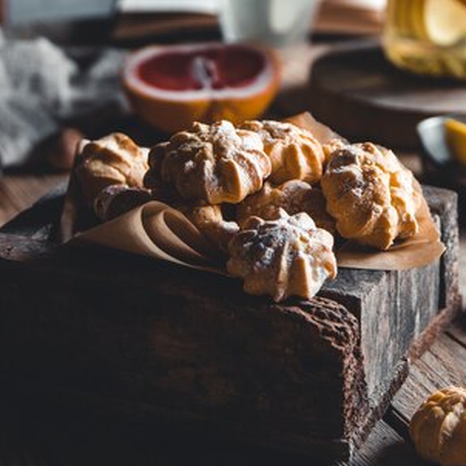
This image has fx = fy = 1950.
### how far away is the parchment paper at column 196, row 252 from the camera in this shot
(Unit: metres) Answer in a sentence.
Looking through the camera, the parchment paper at column 196, row 252 is about 1.02 m away.

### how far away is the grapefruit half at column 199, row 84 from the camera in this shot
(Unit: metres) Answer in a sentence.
Looking through the camera, the grapefruit half at column 199, row 84 is about 1.38 m away.

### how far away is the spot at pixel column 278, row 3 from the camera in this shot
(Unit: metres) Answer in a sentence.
Looking through the camera, the spot at pixel column 278, row 3 is about 1.53 m away.

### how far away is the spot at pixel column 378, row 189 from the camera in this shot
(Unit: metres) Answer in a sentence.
Looking through the camera, the spot at pixel column 378, row 189 is about 1.02 m away.

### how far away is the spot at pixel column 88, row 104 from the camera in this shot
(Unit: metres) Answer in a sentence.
Looking through the camera, the spot at pixel column 88, row 104 is about 1.41 m away.

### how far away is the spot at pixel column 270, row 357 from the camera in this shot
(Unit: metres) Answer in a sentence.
Looking through the camera, the spot at pixel column 270, row 357 is about 1.00 m away.

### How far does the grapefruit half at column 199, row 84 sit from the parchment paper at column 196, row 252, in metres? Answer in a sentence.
In the real scene, the parchment paper at column 196, row 252 and the grapefruit half at column 199, row 84 are separated by 0.37 m, point to point.

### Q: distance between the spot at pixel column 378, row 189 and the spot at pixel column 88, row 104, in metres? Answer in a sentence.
The distance of the spot at pixel column 378, row 189 from the spot at pixel column 88, row 104 is about 0.43 m.

